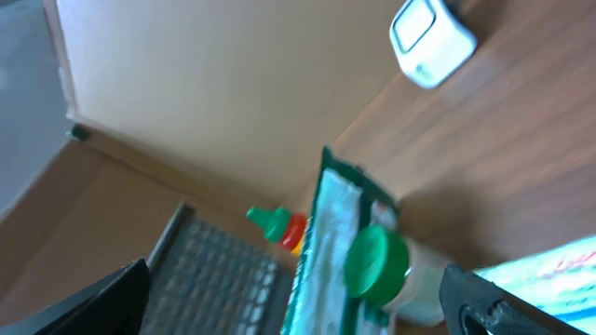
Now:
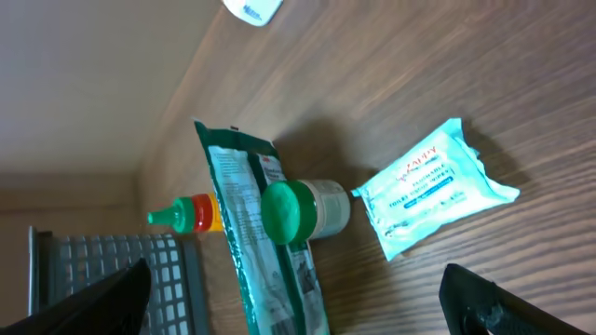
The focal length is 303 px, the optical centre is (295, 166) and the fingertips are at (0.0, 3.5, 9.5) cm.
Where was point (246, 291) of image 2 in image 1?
[290, 320]
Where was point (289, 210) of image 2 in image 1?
[373, 260]
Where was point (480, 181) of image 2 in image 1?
out of view
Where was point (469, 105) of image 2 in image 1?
out of view
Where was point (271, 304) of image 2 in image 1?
out of view
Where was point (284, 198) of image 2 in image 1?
[374, 246]
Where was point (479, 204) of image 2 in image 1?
out of view
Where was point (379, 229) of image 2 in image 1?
out of view
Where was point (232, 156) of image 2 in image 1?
[343, 188]
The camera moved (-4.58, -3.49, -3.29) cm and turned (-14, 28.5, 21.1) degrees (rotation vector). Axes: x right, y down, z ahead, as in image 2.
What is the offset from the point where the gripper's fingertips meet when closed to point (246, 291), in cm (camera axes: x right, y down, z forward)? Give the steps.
In image 1: (290, 320)
Lens distortion: small
Without the rotation = (290, 320) rotated by (14, -28.5, -21.1) degrees = (182, 265)
Shift in x = 182 − 246 = -64 px
Pixels from centre = 182 − 295 = -113 px
Depth = (focal length × move right − pixels from centre × move ahead) ÷ shift = (303 × (-4.58) − (-113) × (-3.29)) ÷ (-64) = (-1387.74 − 371.77) ÷ (-64) = -1759.51 ÷ (-64) = 27.5 cm
Right of the camera = (x − centre x) × depth ÷ focal length = (246 − 295) × 27.5 ÷ 303 = -4.4 cm
Down from the camera = (y − centre y) × depth ÷ focal length = (291 − 166) × 27.5 ÷ 303 = 11.3 cm
From the fingertips = (right, down, depth) − fingertips = (-4.4, 11.3, 27.5) − (0.0, 3.5, 9.5) = (-4.4, 7.8, 18.0) cm
Between the fingers? no
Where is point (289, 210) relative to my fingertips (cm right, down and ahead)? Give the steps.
In image 1: (373, 260)
Lens distortion: small
Without the rotation = (373, 260) rotated by (14, -28.5, -21.1) degrees = (236, 177)
Shift in x = 236 − 289 = -53 px
Pixels from centre = 236 − 295 = -59 px
Depth = (focal length × move right − pixels from centre × move ahead) ÷ shift = (303 × (-4.58) − (-59) × (-3.29)) ÷ (-53) = (-1387.74 − 194.11) ÷ (-53) = -1581.85 ÷ (-53) = 29.8 cm
Right of the camera = (x − centre x) × depth ÷ focal length = (289 − 295) × 29.8 ÷ 303 = -0.6 cm
Down from the camera = (y − centre y) × depth ÷ focal length = (210 − 166) × 29.8 ÷ 303 = 4.3 cm
From the fingertips = (right, down, depth) − fingertips = (-0.6, 4.3, 29.8) − (0.0, 3.5, 9.5) = (-0.6, 0.8, 20.3) cm
Between the fingers? no
